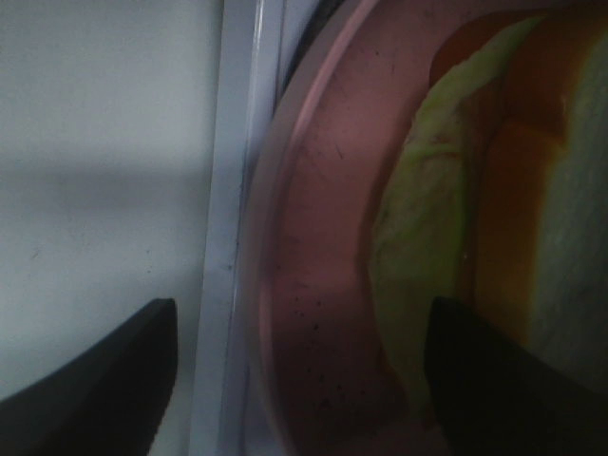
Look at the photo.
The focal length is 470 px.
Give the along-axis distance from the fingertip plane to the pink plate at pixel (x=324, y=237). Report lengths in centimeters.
That'd be 3.5 centimeters.
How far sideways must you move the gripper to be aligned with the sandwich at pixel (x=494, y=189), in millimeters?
Looks like 57 millimeters right.
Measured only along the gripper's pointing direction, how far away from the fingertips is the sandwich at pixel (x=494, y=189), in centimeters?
3.3 centimeters forward.
